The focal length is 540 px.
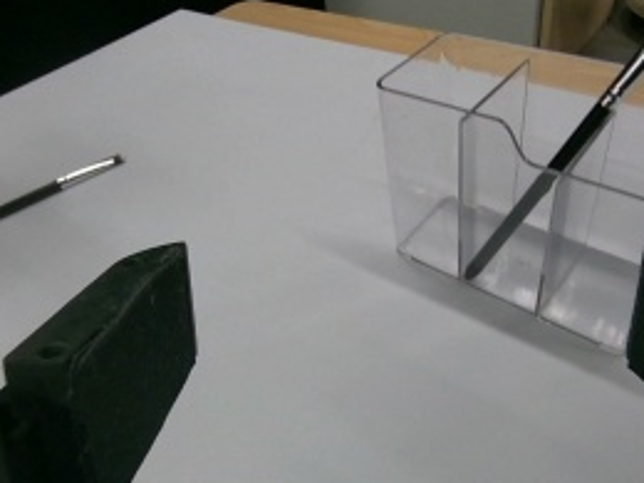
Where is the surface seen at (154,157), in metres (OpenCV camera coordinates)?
(-0.124, -0.063, 0.411)

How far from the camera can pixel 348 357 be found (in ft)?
0.822

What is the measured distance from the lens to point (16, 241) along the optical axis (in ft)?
1.187

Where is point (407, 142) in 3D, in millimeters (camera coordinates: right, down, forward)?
(38, -44, 234)

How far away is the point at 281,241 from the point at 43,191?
191mm

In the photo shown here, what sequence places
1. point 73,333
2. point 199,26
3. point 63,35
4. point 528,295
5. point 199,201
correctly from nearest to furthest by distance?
point 73,333 → point 528,295 → point 199,201 → point 199,26 → point 63,35

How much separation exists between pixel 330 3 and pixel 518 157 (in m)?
1.765

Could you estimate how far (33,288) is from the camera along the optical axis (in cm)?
32.5

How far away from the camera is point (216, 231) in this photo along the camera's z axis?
33.4 cm

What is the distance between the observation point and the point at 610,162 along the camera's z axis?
23.9 centimetres

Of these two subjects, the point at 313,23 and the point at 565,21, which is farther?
the point at 565,21

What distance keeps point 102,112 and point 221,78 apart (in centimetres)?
10.6

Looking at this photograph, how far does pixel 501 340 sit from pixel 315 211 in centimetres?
14.0

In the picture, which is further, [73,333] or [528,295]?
[528,295]

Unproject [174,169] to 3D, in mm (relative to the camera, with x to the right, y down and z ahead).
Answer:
(-104, -52, 394)

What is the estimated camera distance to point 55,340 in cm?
6.8

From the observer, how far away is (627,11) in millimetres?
1788

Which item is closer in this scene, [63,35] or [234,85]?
[234,85]

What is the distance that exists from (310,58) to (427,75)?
0.267 metres

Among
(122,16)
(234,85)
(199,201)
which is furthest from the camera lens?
(122,16)

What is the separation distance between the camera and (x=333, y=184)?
13.74 inches

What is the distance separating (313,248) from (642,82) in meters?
0.182

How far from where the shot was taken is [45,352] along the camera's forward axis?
0.067 metres
